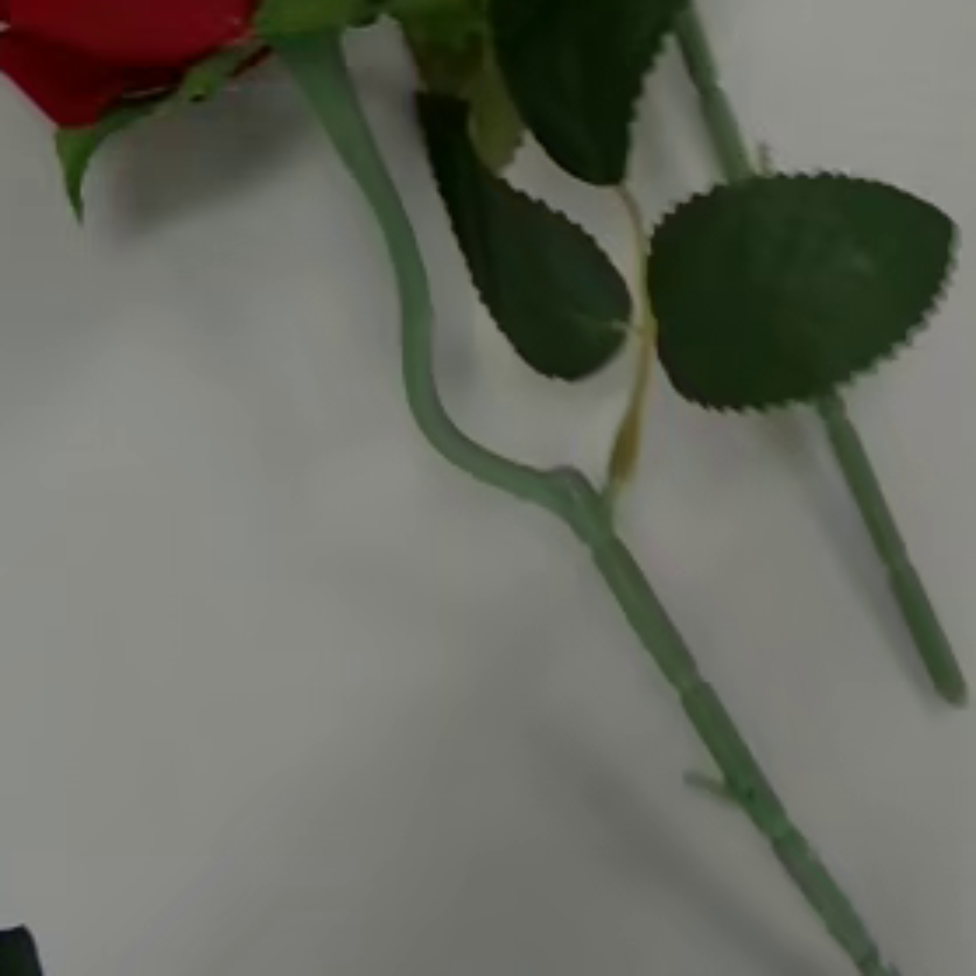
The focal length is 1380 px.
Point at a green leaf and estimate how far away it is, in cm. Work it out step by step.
Location: (760, 295)
Edges: (652, 293), (942, 293)
Size in pixels = 942 - 652 = 290 px
Actual size ≈ 4.1 cm
Depth = focal length * actual size / size in pixels = 1380 * 4.1 / 290 = 19.5 cm
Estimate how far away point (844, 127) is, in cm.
27.6
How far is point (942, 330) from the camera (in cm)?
28.3
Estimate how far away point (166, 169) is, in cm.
21.3
